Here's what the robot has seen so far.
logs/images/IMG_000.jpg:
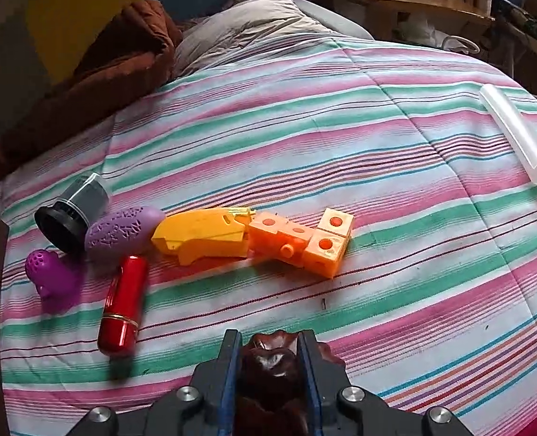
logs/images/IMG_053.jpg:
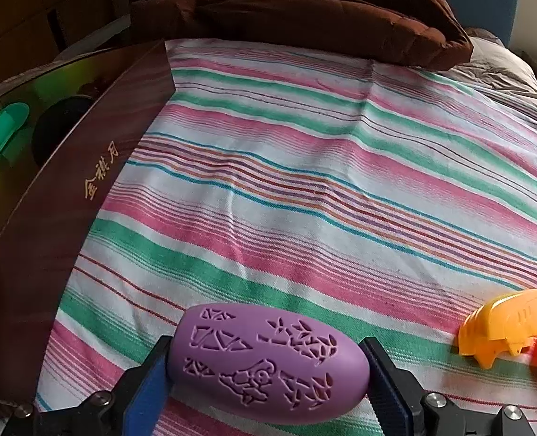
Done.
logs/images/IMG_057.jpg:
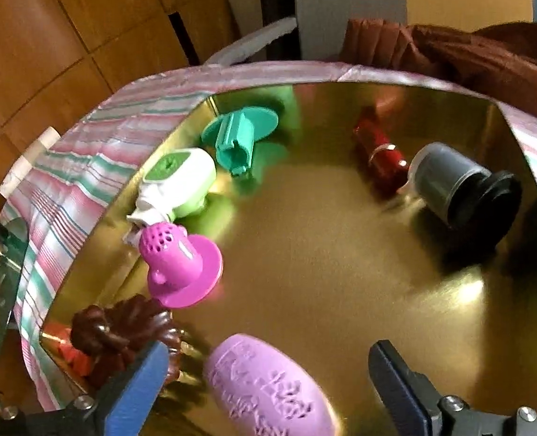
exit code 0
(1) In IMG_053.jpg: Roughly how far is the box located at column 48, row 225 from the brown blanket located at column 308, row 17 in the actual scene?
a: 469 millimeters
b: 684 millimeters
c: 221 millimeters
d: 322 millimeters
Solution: d: 322 millimeters
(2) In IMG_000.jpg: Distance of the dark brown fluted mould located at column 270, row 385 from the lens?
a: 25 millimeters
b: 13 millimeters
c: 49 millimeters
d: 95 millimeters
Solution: d: 95 millimeters
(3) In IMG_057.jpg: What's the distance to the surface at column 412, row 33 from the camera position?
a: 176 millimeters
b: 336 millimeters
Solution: b: 336 millimeters
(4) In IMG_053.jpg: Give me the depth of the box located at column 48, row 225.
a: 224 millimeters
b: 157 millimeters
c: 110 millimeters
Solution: c: 110 millimeters
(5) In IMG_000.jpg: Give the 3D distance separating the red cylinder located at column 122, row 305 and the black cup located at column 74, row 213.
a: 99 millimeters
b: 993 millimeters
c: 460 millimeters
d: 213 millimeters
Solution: a: 99 millimeters
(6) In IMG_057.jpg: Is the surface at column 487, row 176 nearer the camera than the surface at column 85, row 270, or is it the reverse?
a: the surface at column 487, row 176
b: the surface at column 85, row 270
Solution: a: the surface at column 487, row 176
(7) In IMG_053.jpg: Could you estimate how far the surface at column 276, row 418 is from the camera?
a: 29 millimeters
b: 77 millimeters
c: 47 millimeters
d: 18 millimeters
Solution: b: 77 millimeters
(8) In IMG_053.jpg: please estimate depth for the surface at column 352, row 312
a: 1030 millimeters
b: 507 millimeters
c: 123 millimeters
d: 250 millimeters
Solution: c: 123 millimeters
